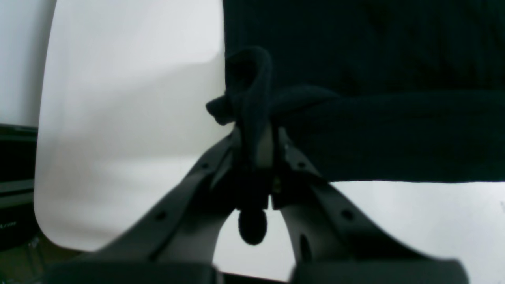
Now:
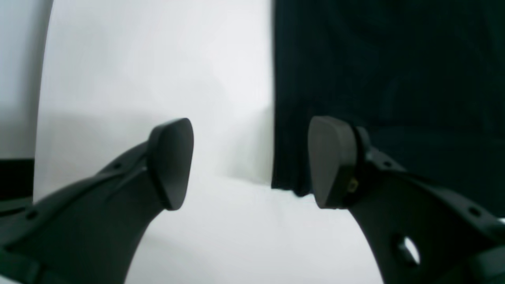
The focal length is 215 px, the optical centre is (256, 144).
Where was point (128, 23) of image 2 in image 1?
out of view
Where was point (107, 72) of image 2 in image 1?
[112, 23]
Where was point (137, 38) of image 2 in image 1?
out of view
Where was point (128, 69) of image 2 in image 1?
[132, 19]
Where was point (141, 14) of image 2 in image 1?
out of view
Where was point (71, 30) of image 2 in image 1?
out of view
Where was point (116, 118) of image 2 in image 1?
[120, 67]
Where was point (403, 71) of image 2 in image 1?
[400, 14]
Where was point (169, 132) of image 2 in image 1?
on the gripper
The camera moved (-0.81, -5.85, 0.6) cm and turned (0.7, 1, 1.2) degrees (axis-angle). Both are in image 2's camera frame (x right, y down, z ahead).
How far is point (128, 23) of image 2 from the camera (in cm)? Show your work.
Match in image 1: out of view, so can't triangulate
Depth ≈ 26.2 cm
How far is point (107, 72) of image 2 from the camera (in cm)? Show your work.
Match in image 1: (112, 23)
Lens distortion: small
Without the rotation = (112, 23) rotated by (-0.7, -1, -1.2) degrees = (105, 28)
Shift in y = 28 - 72 = -44 px
Pixels from centre = 28 - 144 = -116 px
Depth = (focal length × move down - pixels from centre × move ahead) / shift = (215 × (-5.85) - (-116) × 0.6) / (-44) = (-1257.75 - (-69.6)) / (-44) = -1188.15 / (-44) = 27.0 cm
